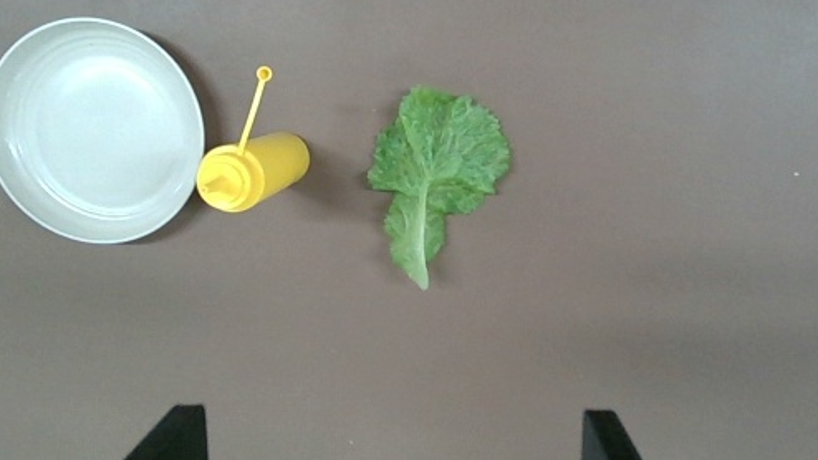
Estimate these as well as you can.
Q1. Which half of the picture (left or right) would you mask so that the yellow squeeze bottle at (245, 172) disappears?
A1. left

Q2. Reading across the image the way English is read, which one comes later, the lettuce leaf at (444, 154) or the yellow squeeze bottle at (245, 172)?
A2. the lettuce leaf

